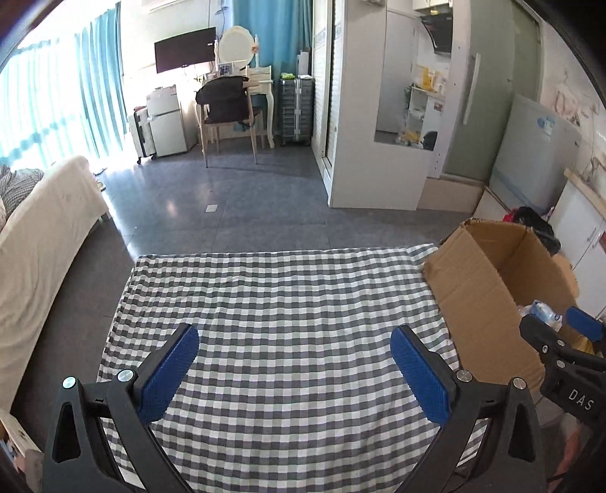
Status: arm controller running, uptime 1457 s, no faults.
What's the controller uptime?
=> 1457 s
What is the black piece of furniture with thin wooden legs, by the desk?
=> Chair
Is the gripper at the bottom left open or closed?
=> Open
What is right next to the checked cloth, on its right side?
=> Box
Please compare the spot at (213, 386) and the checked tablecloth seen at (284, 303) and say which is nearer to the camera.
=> spot at (213, 386)
